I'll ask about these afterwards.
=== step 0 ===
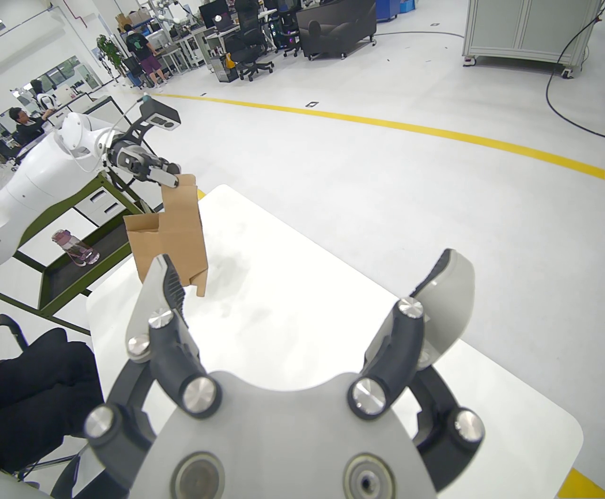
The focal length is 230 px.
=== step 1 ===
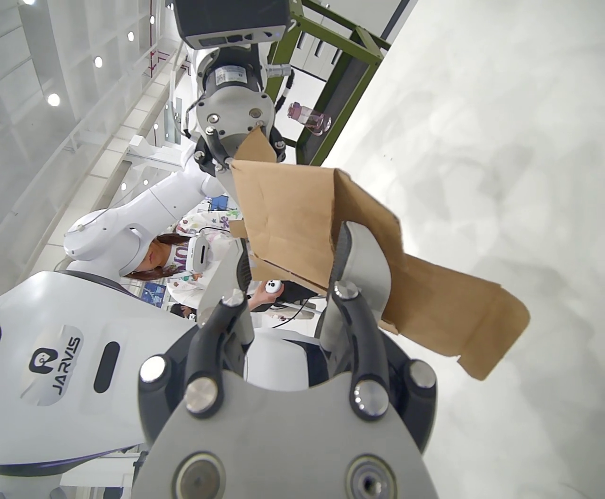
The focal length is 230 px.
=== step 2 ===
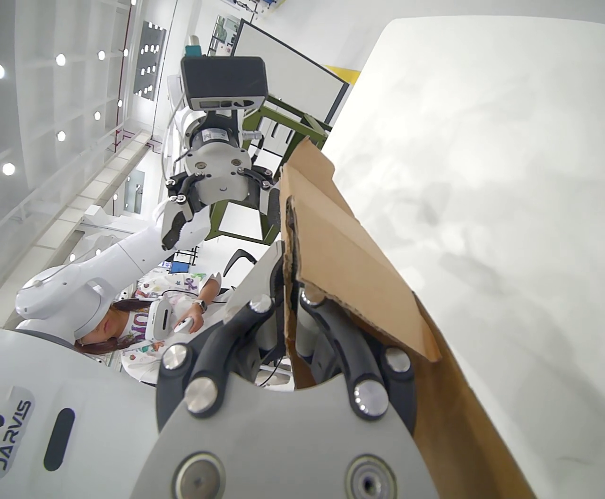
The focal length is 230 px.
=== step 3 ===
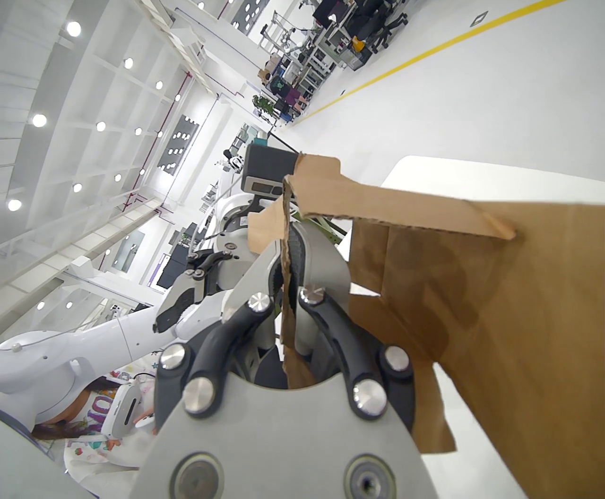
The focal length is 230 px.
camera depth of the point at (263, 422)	5.3 centimetres
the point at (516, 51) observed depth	113.5 centimetres
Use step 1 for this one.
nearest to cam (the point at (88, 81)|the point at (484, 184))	the point at (484, 184)
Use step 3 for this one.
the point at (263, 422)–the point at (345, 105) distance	391.4 centimetres
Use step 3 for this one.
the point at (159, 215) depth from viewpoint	616.6 centimetres
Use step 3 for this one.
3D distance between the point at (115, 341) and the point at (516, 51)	221.9 centimetres
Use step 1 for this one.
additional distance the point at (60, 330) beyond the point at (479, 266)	5.5 centimetres
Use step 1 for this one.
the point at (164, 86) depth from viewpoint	546.7 centimetres
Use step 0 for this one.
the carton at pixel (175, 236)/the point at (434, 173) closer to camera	the carton at pixel (175, 236)
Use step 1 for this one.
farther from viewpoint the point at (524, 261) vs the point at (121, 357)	the point at (121, 357)
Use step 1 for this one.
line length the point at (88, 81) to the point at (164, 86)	170.5 centimetres
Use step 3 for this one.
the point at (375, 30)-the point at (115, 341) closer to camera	the point at (115, 341)
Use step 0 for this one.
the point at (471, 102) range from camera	179.8 centimetres
